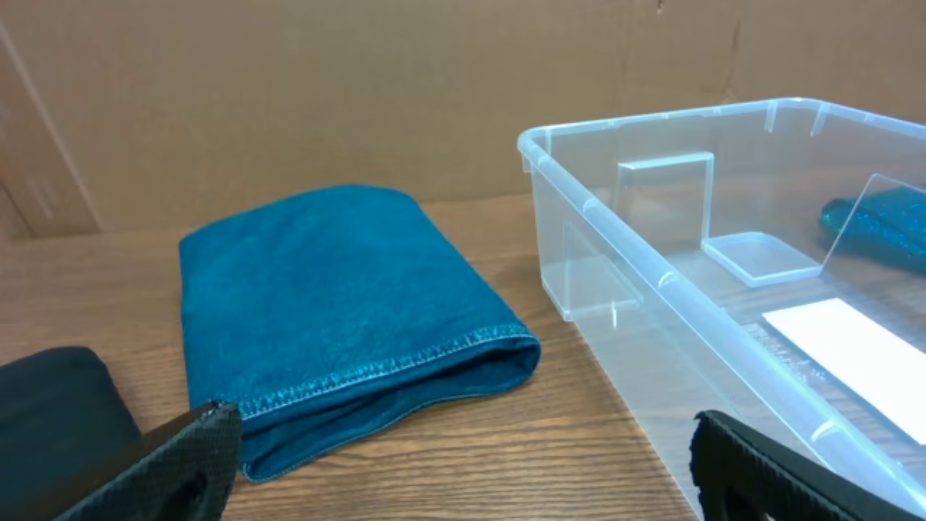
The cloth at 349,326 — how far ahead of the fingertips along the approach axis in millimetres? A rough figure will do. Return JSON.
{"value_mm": 183}
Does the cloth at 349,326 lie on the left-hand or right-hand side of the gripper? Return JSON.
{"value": "left"}
